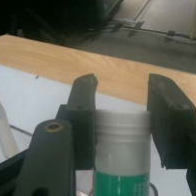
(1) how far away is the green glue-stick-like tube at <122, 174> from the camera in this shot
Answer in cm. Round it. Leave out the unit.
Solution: 9
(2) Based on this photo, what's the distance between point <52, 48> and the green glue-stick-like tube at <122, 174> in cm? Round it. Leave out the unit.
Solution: 39
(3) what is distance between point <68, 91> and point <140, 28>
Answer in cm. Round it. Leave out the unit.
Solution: 139
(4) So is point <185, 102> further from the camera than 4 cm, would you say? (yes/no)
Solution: yes
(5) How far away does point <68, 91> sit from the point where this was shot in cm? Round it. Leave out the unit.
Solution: 33
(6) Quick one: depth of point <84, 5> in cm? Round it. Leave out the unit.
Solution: 138
